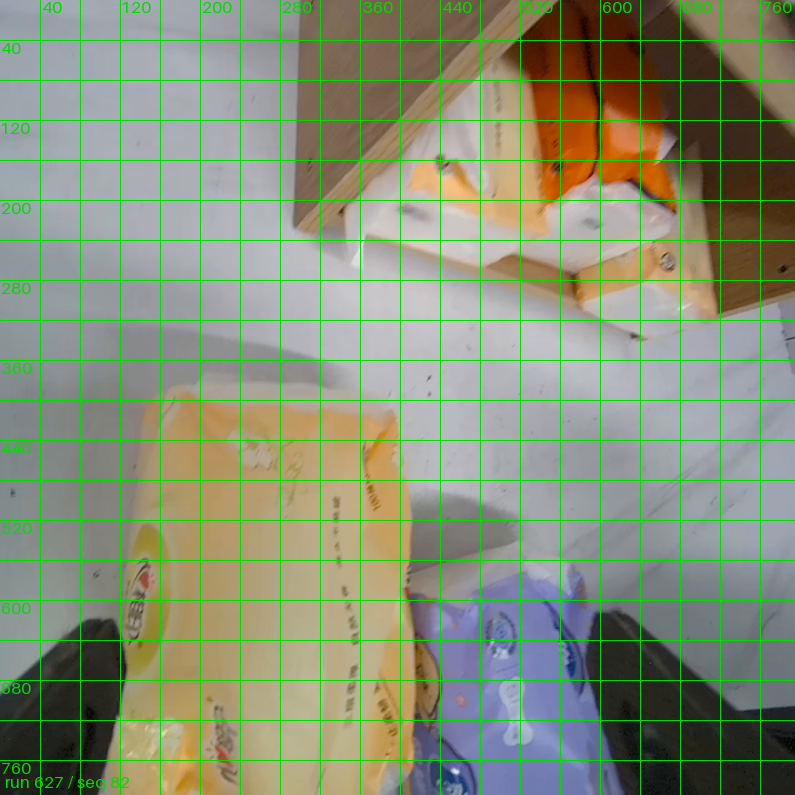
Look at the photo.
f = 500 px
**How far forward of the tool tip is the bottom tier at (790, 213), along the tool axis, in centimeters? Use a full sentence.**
The gripper's remaining advance to be level with the bottom tier at (790, 213) is 26.9cm.

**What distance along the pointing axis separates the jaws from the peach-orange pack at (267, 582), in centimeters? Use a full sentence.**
Projected onto the approach axis, the distance from the fingertips to the peach-orange pack at (267, 582) comes to 4.2cm.

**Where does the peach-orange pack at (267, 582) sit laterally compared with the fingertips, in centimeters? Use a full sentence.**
To be in line with the peach-orange pack at (267, 582), the fingertips should slide 2.1cm to the left.

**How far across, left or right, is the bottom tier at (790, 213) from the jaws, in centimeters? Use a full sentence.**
Centering the tool tip on the bottom tier at (790, 213) calls for a sideways translation of 30.1cm to the right.

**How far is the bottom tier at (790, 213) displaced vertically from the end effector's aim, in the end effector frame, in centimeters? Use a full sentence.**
Measured in the wrist cam image, the bottom tier at (790, 213)'s vertical distance from the end effector's aim line is 1.7cm up.

